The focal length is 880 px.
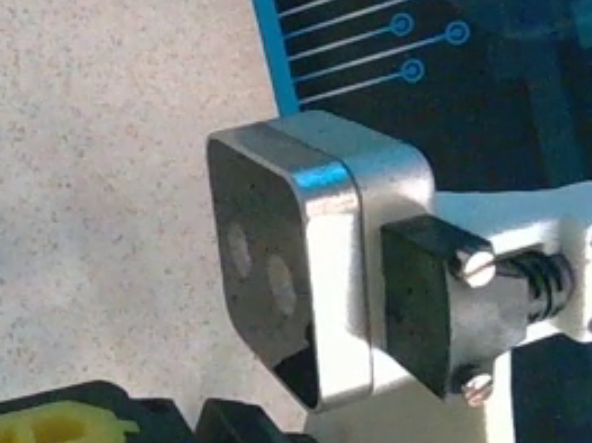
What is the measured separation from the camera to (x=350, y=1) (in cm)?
70.6

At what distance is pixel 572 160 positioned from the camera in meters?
0.66

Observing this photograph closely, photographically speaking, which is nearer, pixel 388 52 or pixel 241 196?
pixel 241 196

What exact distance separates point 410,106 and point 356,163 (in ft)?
1.88

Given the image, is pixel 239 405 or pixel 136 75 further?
pixel 136 75

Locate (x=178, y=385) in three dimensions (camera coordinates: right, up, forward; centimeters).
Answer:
(-6.4, -8.9, 47.1)

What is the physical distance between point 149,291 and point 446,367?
1.150 feet

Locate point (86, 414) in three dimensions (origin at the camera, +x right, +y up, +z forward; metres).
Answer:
(-0.041, -0.038, 0.169)

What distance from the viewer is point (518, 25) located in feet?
2.17

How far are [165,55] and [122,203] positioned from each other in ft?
0.39

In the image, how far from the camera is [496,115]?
67.5cm

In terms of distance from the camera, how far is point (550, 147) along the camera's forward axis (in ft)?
2.18

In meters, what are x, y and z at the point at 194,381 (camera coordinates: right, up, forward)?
(-0.057, -0.089, 0.487)

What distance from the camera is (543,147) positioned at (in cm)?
66.6

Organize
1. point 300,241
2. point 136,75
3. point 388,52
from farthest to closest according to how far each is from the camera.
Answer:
point 388,52 > point 136,75 > point 300,241

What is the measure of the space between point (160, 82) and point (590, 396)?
394 millimetres

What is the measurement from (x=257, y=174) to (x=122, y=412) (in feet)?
0.20

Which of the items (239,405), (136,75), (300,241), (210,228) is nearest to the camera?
(300,241)

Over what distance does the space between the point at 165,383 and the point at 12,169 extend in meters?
0.15

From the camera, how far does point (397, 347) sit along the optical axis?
5.43 inches

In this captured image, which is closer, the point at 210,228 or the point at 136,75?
the point at 136,75

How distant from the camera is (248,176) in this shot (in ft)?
0.47

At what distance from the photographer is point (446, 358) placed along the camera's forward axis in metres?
0.13
